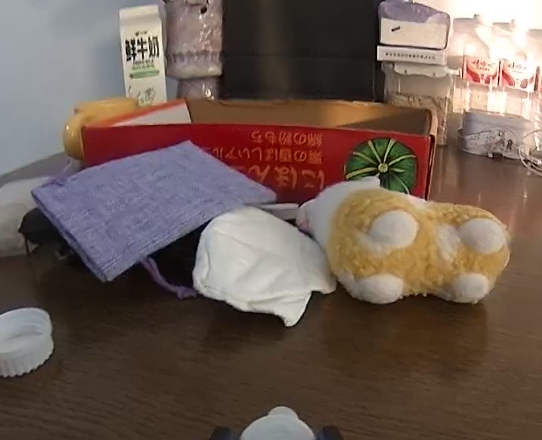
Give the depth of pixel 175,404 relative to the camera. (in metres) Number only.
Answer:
0.189
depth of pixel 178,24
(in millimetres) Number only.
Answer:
809
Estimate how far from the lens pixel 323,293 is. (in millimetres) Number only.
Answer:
275
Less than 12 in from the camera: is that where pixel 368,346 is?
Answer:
Yes.
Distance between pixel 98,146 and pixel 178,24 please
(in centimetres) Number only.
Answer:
44.4
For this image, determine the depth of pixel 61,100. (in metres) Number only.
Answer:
1.109
